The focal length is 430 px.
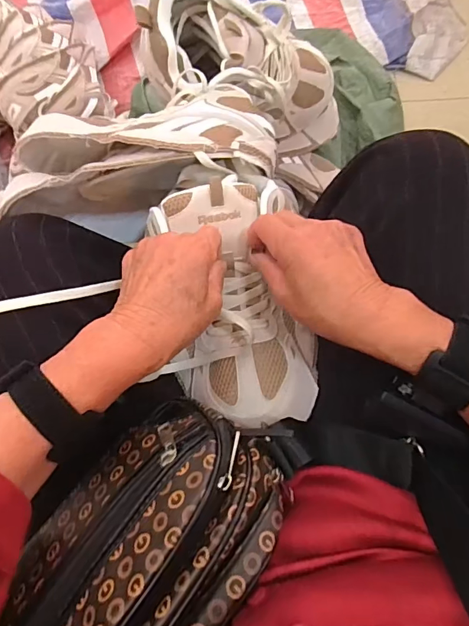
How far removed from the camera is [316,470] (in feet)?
1.045

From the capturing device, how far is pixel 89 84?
2.415 ft

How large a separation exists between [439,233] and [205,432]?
0.766ft

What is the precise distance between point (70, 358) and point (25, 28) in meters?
0.699

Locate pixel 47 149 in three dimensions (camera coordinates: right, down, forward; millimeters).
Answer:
(-185, -163, 424)

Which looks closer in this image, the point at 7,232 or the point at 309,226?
the point at 309,226

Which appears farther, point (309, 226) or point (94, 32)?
point (94, 32)

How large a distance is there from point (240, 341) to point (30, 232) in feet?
0.647

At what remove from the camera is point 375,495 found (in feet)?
1.002

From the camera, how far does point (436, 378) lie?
0.949ft

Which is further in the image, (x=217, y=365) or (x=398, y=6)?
(x=398, y=6)

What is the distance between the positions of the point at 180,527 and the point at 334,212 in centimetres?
30.1

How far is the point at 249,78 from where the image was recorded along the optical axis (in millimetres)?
465

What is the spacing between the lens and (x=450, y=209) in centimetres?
33.6

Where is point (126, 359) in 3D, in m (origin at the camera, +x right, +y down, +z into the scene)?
(-0.068, 0.029, 0.277)

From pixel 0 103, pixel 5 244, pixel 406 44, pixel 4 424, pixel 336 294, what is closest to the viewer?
pixel 4 424

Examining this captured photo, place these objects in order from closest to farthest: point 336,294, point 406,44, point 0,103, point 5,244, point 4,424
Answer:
point 4,424
point 336,294
point 5,244
point 0,103
point 406,44

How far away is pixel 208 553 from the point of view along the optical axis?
238 millimetres

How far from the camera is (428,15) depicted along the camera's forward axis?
0.914m

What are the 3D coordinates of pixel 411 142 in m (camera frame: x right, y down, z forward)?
(0.144, -0.140, 0.345)

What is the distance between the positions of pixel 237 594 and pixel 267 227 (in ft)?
0.760

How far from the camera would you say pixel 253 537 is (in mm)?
261

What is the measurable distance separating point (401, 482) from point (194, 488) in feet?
0.554
